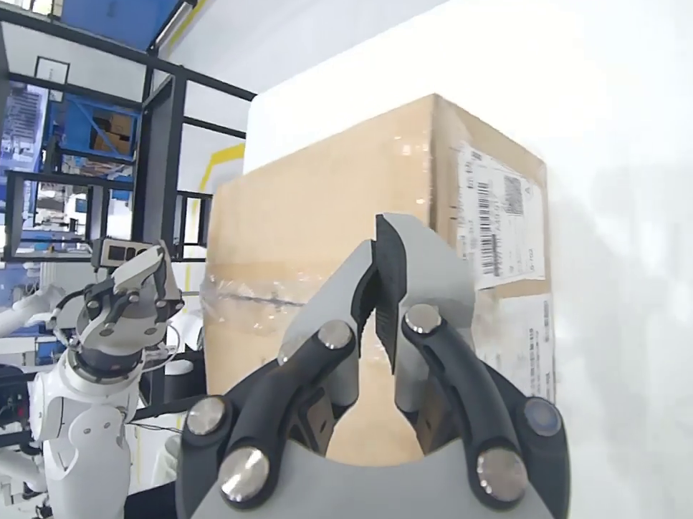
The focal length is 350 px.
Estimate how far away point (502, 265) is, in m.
0.23
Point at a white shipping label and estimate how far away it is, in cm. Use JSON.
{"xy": [500, 207], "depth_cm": 22.9}
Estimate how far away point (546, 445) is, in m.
0.07
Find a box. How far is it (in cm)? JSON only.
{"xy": [287, 223], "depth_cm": 27.4}
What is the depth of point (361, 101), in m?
0.47
